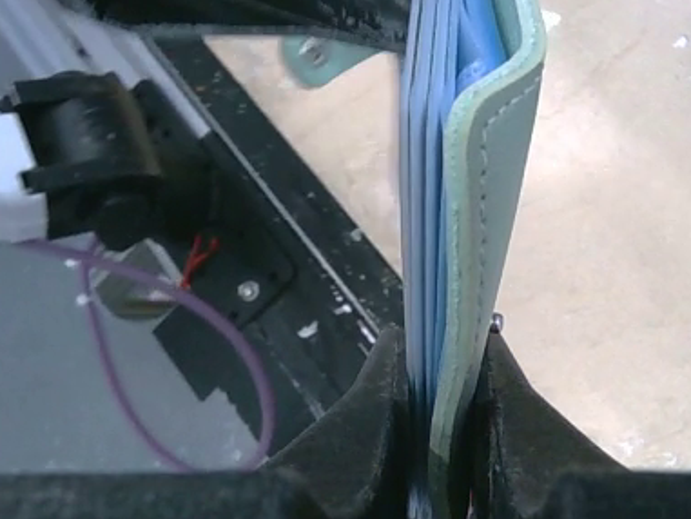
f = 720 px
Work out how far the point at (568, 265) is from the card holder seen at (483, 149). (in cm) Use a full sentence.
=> The 3D distance between the point at (568, 265) and the card holder seen at (483, 149) comes to 36.7 cm.
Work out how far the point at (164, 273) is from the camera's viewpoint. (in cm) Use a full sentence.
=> Seen from the camera, the point at (164, 273) lies at a depth of 53.8 cm.
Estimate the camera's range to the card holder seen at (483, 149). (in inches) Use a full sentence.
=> The distance between the lens and the card holder seen at (483, 149) is 3.0 in.
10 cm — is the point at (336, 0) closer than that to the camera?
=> Nope.
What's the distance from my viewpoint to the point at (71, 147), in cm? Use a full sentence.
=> The point at (71, 147) sits 39.9 cm from the camera.
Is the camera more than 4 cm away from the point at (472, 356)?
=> Yep.
